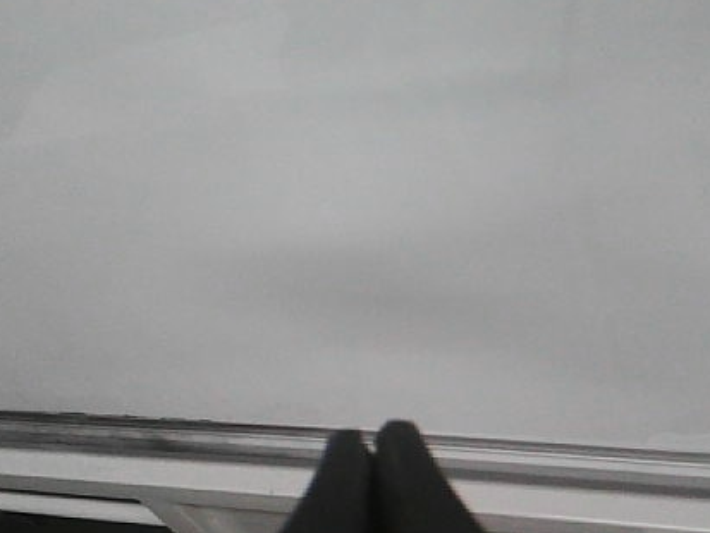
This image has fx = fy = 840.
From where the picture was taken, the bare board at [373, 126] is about 20.2 centimetres away.
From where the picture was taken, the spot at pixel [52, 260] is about 26.4 centimetres away.
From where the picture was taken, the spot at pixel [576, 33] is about 17.3 centimetres away.
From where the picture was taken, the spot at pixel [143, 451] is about 38.7 centimetres away.
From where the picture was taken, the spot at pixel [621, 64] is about 17.6 centimetres away.
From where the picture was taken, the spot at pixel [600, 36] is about 17.2 centimetres away.
